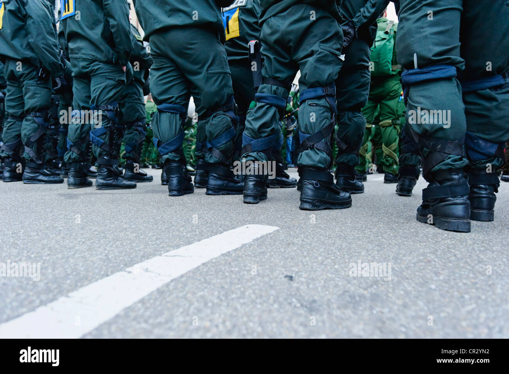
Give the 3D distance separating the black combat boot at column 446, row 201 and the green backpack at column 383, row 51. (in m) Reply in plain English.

Straight-line distance, the black combat boot at column 446, row 201 to the green backpack at column 383, row 51: 2.23 metres.

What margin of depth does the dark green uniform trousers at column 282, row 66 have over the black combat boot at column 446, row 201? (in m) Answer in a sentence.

Along the optical axis, the dark green uniform trousers at column 282, row 66 are offset behind the black combat boot at column 446, row 201 by 0.54 metres.

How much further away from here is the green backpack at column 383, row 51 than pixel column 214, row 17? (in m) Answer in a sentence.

Subtracting the depth of pixel column 214, row 17 from that of the green backpack at column 383, row 51 gives 1.04 metres.

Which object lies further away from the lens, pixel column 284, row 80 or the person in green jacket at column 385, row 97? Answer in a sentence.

Comparing how far pixel column 284, row 80 and the person in green jacket at column 385, row 97 are from the camera, the farther is the person in green jacket at column 385, row 97.

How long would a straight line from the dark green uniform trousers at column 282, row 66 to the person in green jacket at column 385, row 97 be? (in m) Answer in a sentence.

The direct distance between the dark green uniform trousers at column 282, row 66 and the person in green jacket at column 385, row 97 works out to 1.82 metres.

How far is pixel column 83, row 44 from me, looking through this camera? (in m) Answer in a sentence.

From the viewpoint of this photo, pixel column 83, row 44 is 2.67 metres away.

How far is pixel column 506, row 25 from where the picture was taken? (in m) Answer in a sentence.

Pixel column 506, row 25 sits 1.43 metres from the camera.

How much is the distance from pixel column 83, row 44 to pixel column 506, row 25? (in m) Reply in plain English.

Straight-line distance, pixel column 83, row 44 to pixel column 506, row 25: 2.46 metres.

